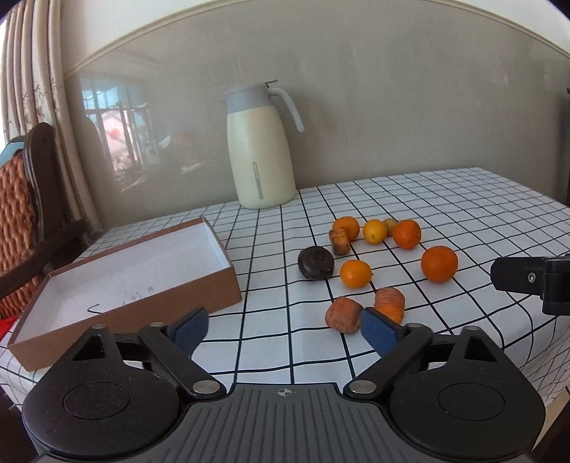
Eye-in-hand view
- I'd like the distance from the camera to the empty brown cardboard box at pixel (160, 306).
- ~25.2 cm.
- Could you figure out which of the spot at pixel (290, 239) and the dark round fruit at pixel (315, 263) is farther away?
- The spot at pixel (290, 239).
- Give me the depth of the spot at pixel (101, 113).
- ~57.1 cm.
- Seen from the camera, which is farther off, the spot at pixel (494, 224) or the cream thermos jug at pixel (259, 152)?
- The cream thermos jug at pixel (259, 152).
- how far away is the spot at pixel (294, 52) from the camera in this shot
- ~53.7 cm.
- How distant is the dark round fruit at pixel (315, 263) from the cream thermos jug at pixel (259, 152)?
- ~31.5 cm.
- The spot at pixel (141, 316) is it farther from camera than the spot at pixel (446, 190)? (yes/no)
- No.
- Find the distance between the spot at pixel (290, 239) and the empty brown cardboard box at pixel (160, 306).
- ~22.9 cm.
